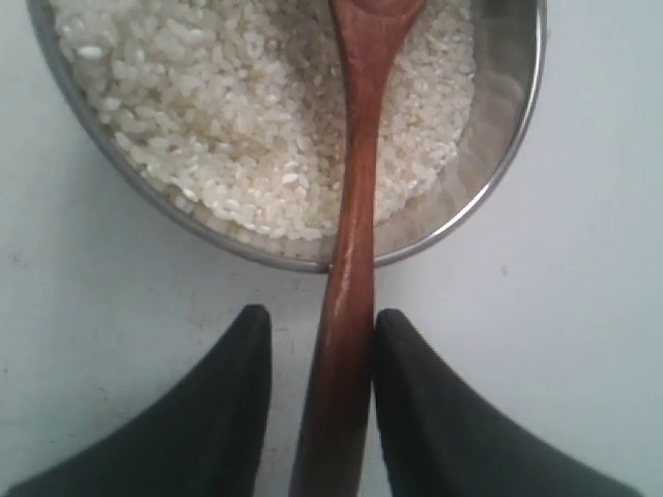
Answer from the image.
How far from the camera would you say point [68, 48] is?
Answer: around 10.2 cm
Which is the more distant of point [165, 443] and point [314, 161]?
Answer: point [314, 161]
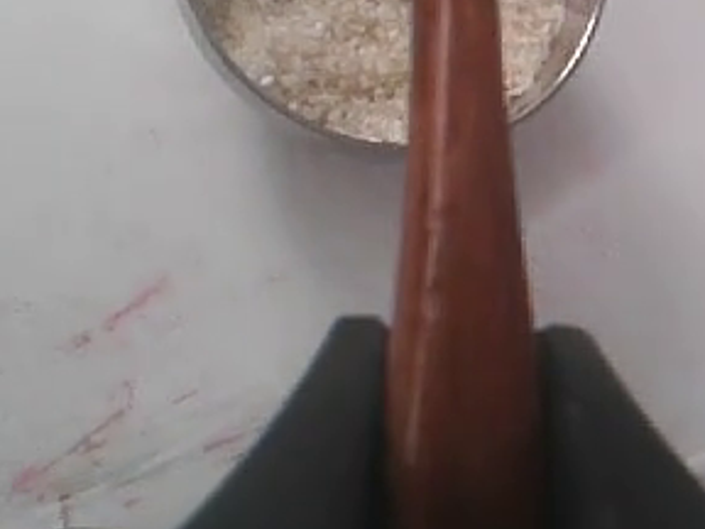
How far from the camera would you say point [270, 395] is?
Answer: around 39.4 cm
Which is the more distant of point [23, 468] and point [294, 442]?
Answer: point [23, 468]
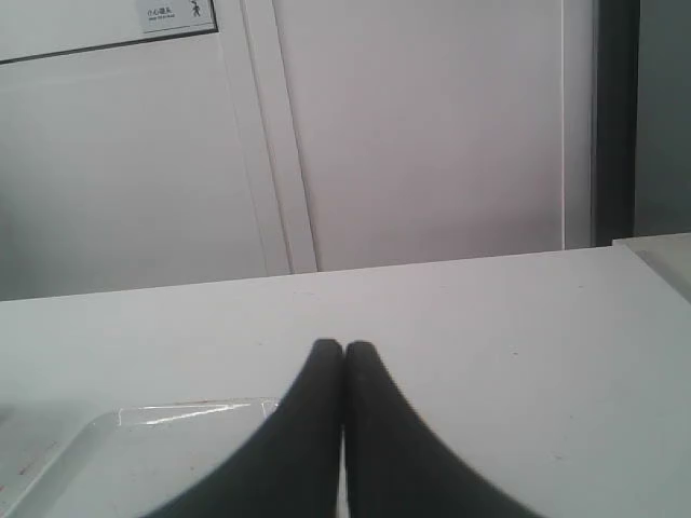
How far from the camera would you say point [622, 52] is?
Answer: around 85.8 cm
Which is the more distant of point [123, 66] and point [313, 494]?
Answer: point [123, 66]
